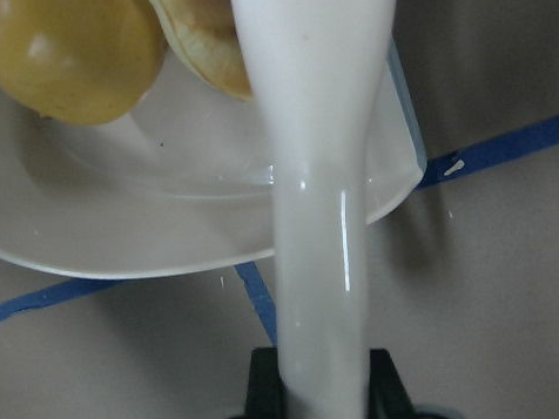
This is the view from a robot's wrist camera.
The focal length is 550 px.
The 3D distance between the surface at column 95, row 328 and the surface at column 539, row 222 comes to 0.214 meters.
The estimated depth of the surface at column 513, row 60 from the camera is 0.183 meters.
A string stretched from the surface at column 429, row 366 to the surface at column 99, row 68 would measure 0.179 meters.
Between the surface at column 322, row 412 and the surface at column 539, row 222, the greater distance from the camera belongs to the surface at column 539, row 222.
